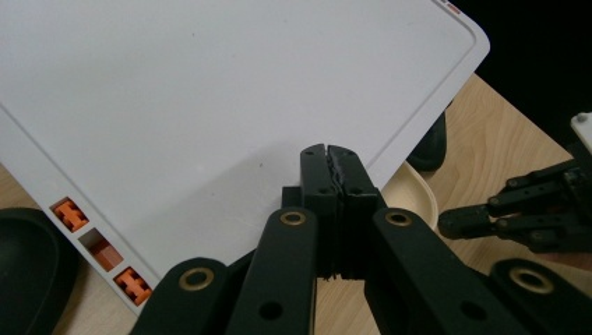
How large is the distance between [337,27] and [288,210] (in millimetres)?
123

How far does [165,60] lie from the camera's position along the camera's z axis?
12.0cm

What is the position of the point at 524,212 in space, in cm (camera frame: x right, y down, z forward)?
(19.2, 3.9, 25.0)

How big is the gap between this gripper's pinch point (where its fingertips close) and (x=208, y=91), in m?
0.06

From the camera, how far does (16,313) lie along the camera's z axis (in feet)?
0.60

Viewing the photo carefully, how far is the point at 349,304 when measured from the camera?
0.26 metres

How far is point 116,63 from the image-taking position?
0.11 meters

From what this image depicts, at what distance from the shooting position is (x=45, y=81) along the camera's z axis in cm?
10.2

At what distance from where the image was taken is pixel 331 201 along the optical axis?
76mm

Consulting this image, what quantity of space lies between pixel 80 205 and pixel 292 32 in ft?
0.38

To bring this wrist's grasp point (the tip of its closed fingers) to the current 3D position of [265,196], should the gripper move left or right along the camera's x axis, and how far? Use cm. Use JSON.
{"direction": "left", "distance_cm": 2.1}

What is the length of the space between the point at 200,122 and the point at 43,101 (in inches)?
1.95

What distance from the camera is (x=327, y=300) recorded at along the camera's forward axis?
0.26 m

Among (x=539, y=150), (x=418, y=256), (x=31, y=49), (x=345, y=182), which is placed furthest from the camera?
(x=539, y=150)

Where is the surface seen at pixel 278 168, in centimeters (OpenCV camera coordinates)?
(-0.6, 0.1, 11.3)

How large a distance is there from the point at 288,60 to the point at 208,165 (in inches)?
2.56

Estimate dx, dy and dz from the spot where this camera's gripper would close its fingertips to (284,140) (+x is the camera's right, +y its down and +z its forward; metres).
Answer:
(-0.015, -0.017, 0.007)

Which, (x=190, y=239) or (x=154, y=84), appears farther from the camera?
(x=154, y=84)

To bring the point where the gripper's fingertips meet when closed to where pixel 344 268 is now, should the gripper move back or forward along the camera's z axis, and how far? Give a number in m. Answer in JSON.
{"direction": "back", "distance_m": 0.029}

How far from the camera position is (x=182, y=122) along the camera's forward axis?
0.360 feet

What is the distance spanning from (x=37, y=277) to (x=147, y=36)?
178 millimetres

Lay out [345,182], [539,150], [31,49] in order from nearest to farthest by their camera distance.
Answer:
[345,182]
[31,49]
[539,150]

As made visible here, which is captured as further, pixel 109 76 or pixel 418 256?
pixel 109 76

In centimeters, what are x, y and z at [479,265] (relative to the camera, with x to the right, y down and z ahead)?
(19.6, 10.5, 31.8)

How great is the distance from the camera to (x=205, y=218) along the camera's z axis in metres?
0.10
